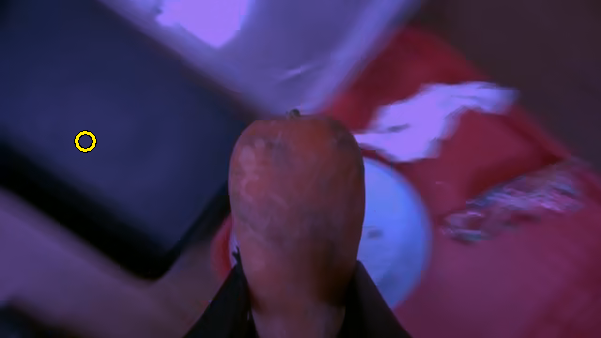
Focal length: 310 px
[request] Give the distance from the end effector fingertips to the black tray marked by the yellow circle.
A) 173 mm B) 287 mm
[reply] B
